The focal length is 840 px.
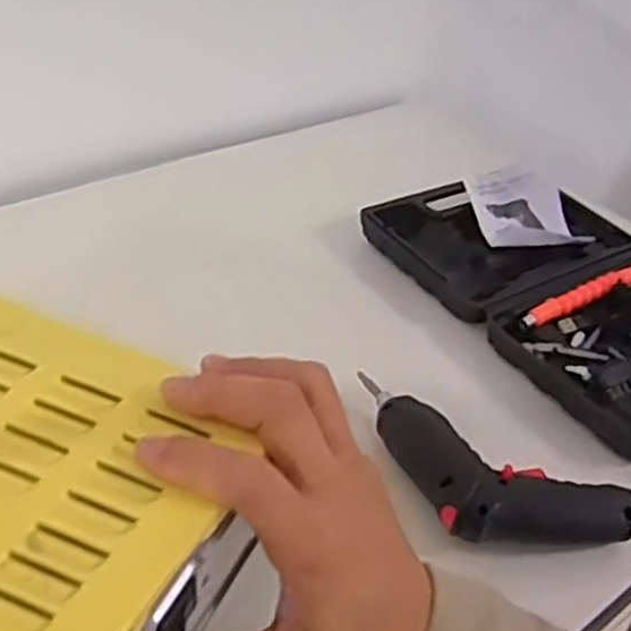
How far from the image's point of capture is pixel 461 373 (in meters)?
0.66

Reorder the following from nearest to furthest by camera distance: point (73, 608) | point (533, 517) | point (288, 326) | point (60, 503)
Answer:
point (73, 608) → point (60, 503) → point (533, 517) → point (288, 326)

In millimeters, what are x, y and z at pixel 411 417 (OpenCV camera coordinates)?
(64, 68, 561)

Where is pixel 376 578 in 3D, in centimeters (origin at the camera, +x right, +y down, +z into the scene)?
(2.3, 9.9, 32.1)

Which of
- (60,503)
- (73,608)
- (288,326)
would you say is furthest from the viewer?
(288,326)

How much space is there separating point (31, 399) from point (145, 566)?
0.306 ft

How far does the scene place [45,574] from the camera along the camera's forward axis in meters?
0.27

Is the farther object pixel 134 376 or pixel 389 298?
pixel 389 298

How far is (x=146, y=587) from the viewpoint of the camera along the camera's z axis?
0.27 m

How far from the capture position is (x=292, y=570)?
0.992 feet

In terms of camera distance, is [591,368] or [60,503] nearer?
[60,503]

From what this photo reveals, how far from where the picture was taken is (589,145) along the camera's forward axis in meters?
1.96

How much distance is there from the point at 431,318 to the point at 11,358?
416mm

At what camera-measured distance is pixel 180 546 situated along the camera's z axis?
283 mm

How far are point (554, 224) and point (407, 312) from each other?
0.667 ft

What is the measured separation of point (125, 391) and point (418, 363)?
365 mm

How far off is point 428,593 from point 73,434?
0.15 metres

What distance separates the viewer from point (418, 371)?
66.1cm

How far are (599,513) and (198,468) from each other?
0.31 metres

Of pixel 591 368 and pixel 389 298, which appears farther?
pixel 389 298

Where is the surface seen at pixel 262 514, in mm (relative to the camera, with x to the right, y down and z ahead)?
(-18, 69, 297)

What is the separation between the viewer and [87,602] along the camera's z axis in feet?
0.86

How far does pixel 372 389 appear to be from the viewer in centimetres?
61.0
